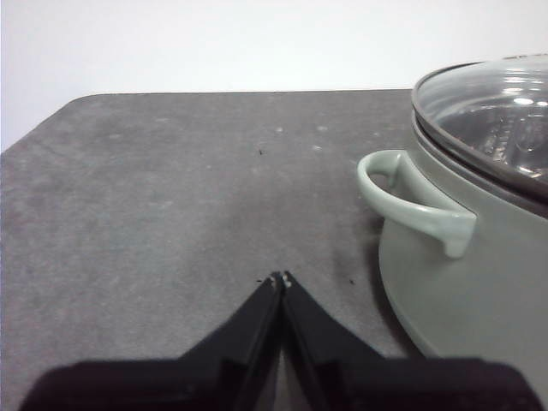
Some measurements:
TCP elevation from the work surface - 12.5 cm.
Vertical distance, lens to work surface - 22.0 cm.
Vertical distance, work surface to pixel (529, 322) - 8.9 cm.
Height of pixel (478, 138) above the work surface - 10.5 cm.
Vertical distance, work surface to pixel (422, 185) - 12.0 cm.
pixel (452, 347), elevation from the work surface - 4.6 cm.
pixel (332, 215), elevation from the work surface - 0.0 cm.
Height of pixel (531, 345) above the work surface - 7.8 cm.
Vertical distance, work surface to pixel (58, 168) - 0.0 cm.
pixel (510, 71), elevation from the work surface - 14.9 cm.
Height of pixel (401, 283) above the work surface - 5.0 cm.
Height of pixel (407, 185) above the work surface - 11.4 cm.
